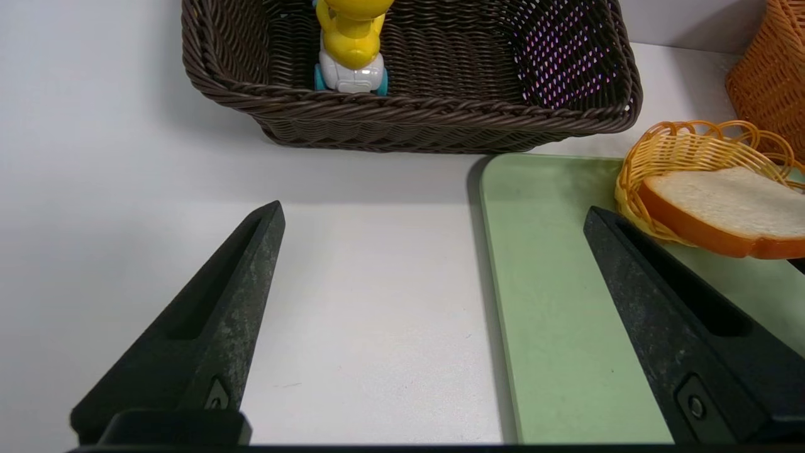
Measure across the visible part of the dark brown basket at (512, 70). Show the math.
True size ≈ 29.1 cm
Opposite edges: (189, 76), (638, 76)
Size in the image = 638 − 189 = 449 px
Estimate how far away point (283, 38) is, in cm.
34.7
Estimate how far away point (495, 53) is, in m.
0.39
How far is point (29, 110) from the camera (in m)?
0.30
